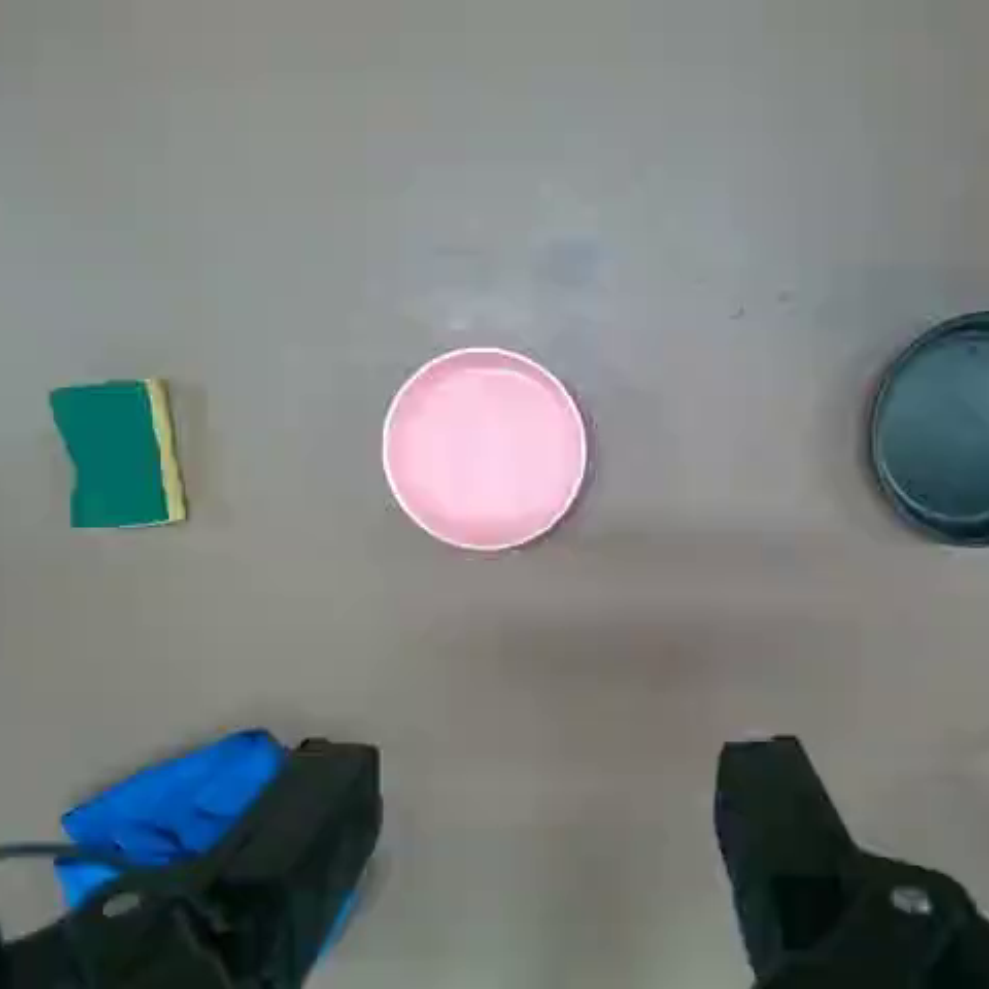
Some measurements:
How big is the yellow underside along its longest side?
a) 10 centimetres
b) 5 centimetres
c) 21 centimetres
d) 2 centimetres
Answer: a) 10 centimetres
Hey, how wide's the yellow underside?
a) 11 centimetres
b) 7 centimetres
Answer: b) 7 centimetres
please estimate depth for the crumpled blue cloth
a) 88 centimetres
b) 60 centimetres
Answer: b) 60 centimetres
